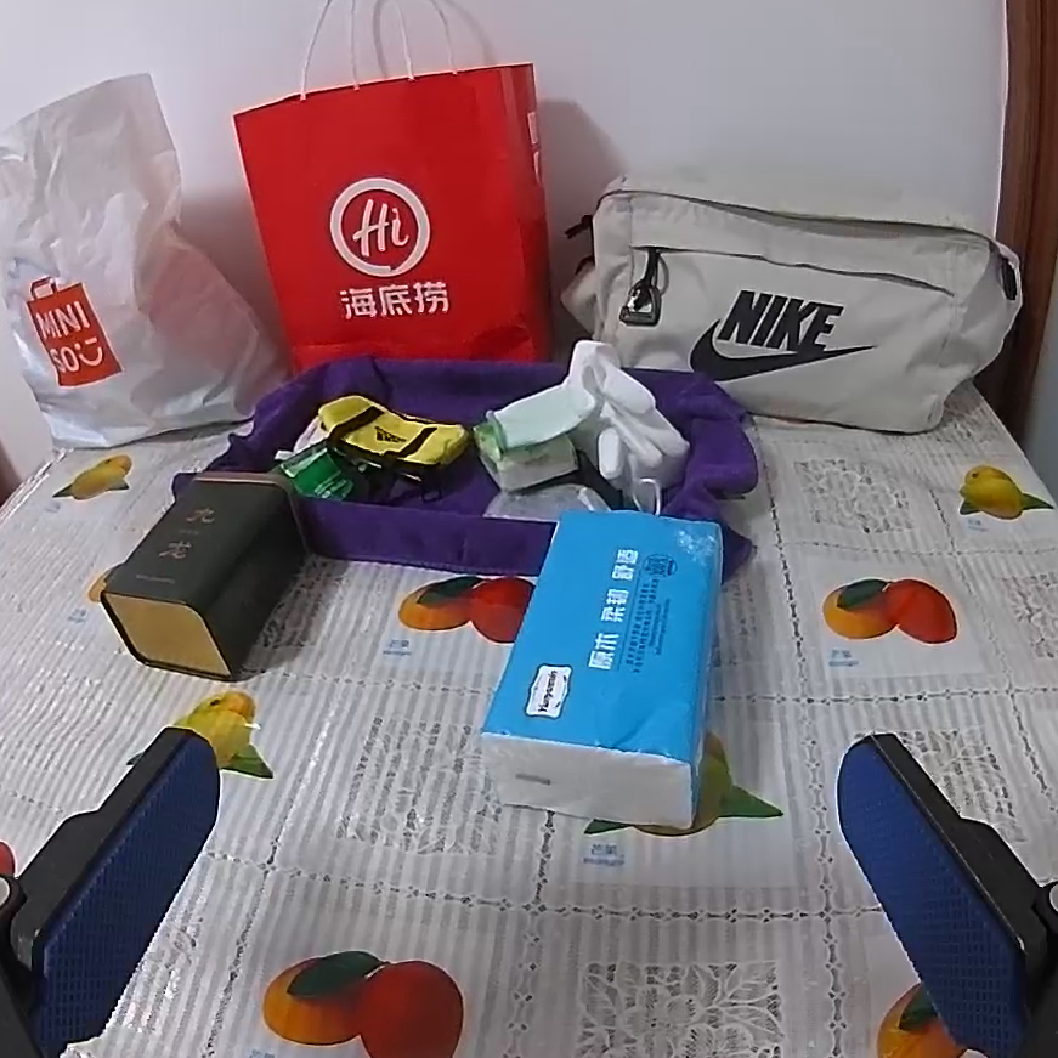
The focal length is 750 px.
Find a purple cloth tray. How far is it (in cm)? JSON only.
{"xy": [441, 536], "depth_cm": 45.1}
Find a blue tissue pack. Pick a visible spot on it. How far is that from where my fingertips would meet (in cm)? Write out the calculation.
Where the fingertips would meet: at (535, 730), depth ≈ 12.9 cm
Blue tissue pack: at (611, 669), depth ≈ 31.1 cm
Forward = object depth - fingertip depth = 31.1 - 12.9 = 18.2 cm
Right of the fingertips ≈ 3.4 cm
Down from the fingertips ≈ 2.5 cm
Total distance = √(forward² + right² + down²) = √(18.2² + 3.4² + 2.5²) = 18.7 cm
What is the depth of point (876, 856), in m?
0.093
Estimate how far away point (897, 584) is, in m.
0.413
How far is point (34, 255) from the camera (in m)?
0.491
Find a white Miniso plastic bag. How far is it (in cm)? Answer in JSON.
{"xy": [89, 281], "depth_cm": 50.8}
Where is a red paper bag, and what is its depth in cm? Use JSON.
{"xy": [399, 232], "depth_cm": 56.0}
